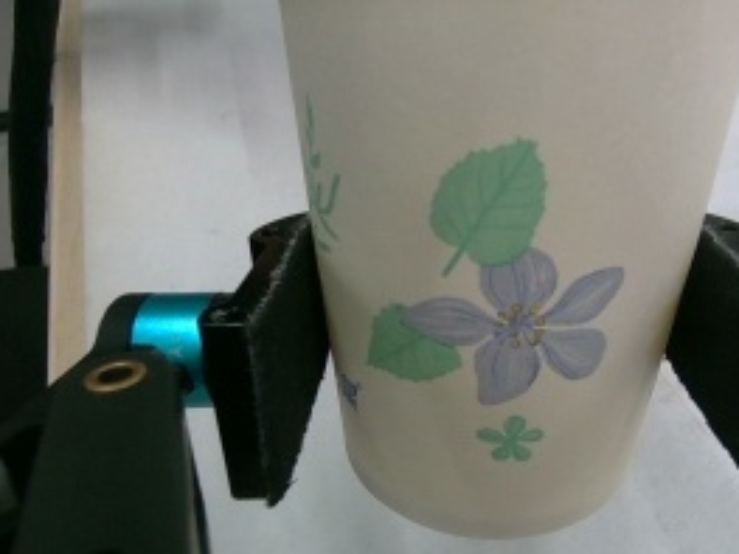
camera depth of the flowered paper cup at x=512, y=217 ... 6.8 cm.
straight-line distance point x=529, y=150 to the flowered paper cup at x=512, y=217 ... 0.8 cm.
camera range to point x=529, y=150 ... 6.4 cm.
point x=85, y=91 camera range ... 30.5 cm.
